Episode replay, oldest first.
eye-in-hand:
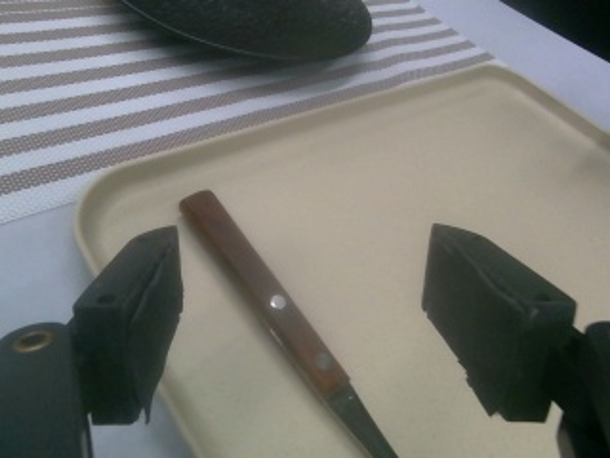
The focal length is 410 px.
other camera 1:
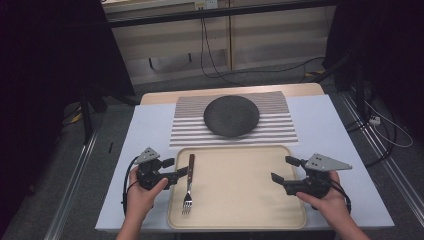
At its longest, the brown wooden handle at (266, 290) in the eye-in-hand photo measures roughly 9.7 centimetres.
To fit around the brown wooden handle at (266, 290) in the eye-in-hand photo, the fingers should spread 1.3 centimetres.
